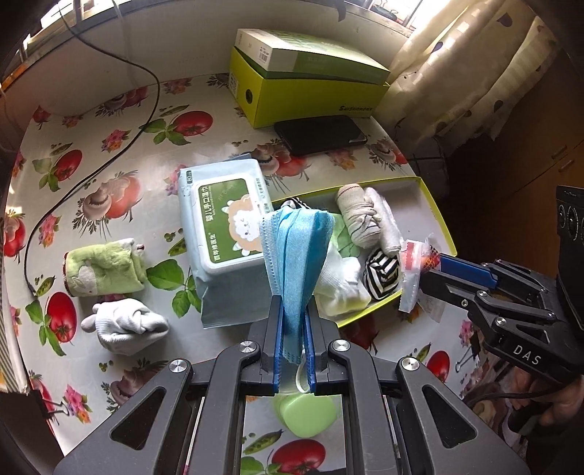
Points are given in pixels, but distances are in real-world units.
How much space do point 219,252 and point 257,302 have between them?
0.061m

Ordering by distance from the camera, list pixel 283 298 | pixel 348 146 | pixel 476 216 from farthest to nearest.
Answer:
1. pixel 476 216
2. pixel 348 146
3. pixel 283 298

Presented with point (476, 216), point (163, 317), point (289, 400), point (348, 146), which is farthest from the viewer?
point (476, 216)

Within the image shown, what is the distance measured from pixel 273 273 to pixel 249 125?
1.000ft

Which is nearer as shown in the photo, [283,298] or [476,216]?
[283,298]

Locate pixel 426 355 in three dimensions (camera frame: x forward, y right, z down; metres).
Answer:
(0.268, 0.210, 0.169)

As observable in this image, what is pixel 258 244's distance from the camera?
0.193m

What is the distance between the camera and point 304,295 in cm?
10.2

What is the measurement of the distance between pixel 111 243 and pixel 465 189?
44.42 inches

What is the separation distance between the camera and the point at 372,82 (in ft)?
1.012

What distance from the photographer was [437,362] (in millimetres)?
268

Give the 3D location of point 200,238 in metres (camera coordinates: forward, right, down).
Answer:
(0.185, -0.079, -0.006)

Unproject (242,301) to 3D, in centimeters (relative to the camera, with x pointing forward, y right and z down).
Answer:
(20.2, -4.4, 5.3)

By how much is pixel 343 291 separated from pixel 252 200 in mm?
128

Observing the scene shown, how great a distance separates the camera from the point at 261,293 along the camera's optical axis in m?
0.206

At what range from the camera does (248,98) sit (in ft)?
0.971

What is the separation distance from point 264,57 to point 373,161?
0.256 meters

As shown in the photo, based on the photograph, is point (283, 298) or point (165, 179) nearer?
point (283, 298)

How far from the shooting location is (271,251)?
0.386 feet

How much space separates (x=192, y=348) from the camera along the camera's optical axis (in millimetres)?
208

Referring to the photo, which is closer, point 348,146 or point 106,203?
point 106,203

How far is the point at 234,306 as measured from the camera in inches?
7.92

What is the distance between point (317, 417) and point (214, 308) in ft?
0.461
